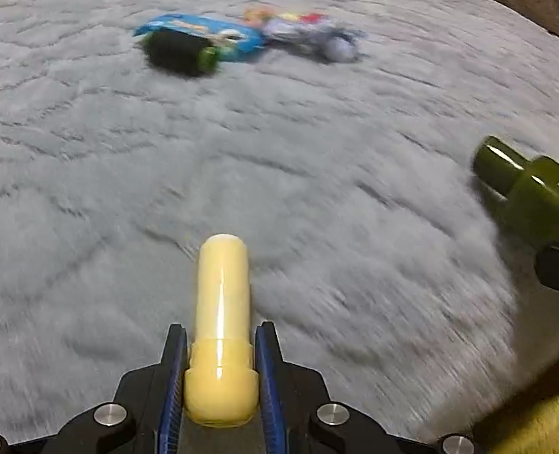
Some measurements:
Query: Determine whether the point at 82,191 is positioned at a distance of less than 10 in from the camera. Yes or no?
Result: Yes.
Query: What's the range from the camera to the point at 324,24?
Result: 11.1 in.
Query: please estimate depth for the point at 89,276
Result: 5.5 in.
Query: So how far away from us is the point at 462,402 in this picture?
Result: 5.6 in.
